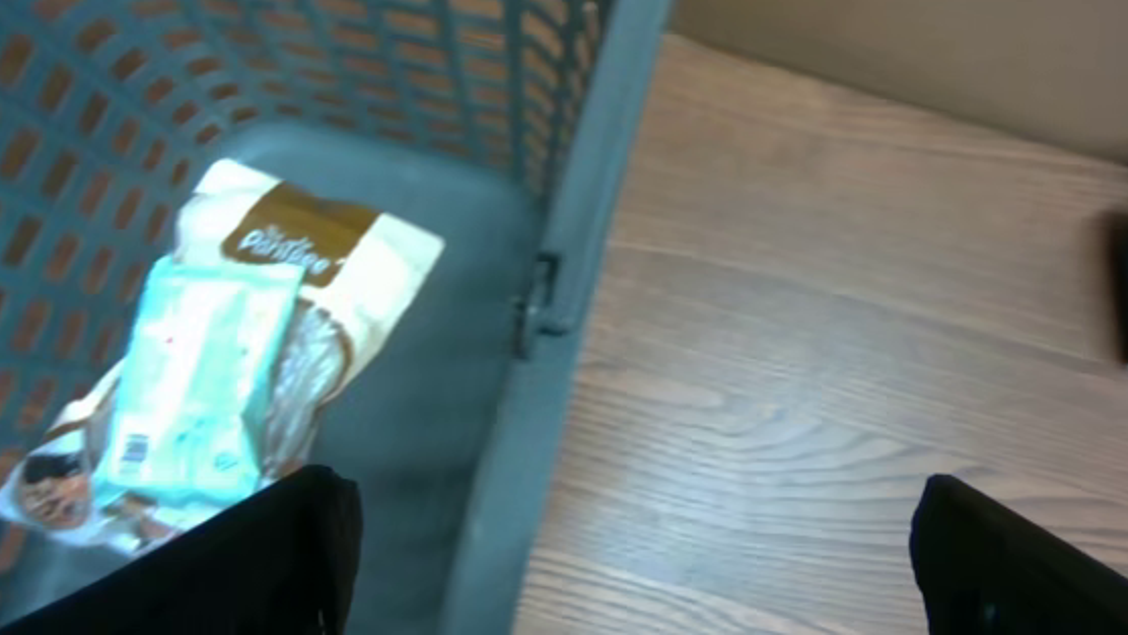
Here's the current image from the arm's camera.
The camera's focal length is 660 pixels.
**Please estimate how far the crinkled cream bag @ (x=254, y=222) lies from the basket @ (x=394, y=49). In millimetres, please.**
152 millimetres or so.

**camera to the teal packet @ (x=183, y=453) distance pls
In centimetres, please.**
About 32 centimetres from the camera.

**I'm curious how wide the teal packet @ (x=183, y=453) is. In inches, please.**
Something like 3 inches.

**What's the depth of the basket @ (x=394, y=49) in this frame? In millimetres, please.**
330 millimetres.

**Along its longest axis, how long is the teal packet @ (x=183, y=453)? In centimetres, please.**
Around 12 centimetres long.

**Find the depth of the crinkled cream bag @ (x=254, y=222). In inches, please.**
The depth is 16 inches.

